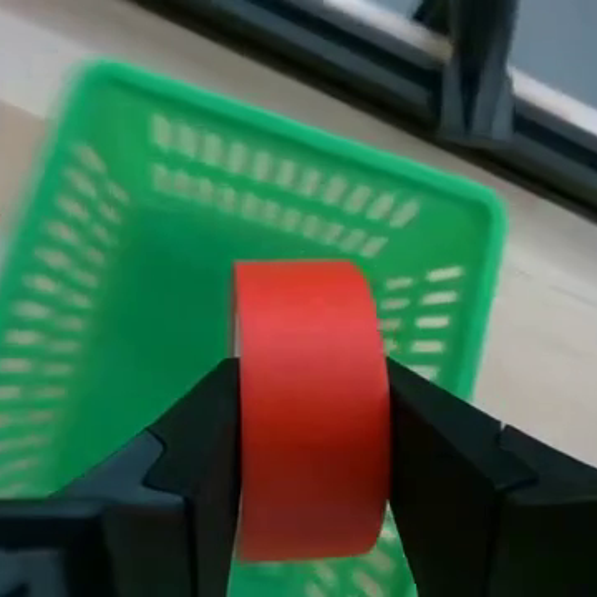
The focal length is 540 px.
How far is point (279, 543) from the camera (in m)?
0.093
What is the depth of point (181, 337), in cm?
17.7
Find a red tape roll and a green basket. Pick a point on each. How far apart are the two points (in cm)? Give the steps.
Red tape roll: pixel (309, 339), depth ≈ 9.2 cm
Green basket: pixel (188, 183), depth ≈ 17.1 cm
Gap in the image plane ≈ 5.4 cm
Depth gap = 17.1 - 9.2 = 7.9 cm
Distance = sqrt(gap in the image plane^2 + depth gap^2) = sqrt(5.4^2 + 7.9^2) = 9.6 cm
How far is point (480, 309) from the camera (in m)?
0.133
